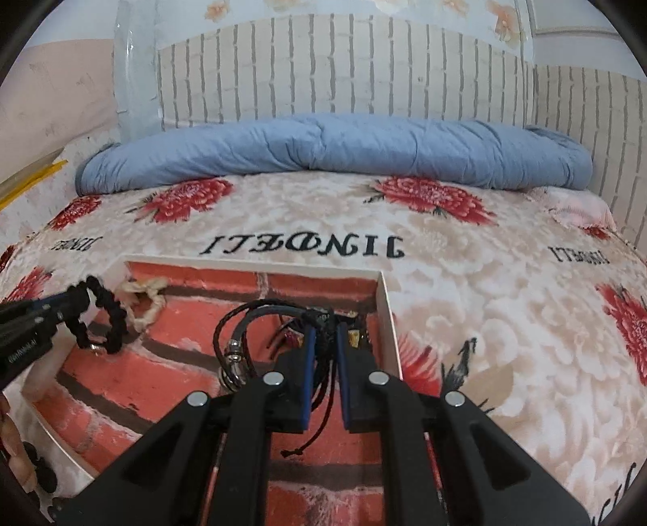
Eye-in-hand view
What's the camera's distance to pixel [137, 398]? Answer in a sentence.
In camera coordinates, pixel [137, 398] has a depth of 13.7 centimeters.

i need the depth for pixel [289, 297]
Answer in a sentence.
The camera sees pixel [289, 297] at a depth of 24.8 centimeters.

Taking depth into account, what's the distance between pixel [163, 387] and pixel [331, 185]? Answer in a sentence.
Taking depth into account, pixel [163, 387] and pixel [331, 185] are 48.7 centimeters apart.

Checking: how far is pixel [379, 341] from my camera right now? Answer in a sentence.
In this image, the depth of pixel [379, 341] is roughly 20.3 centimeters.

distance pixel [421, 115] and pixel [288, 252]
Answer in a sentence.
The vector from pixel [421, 115] to pixel [288, 252] has a length of 94.4 centimeters.

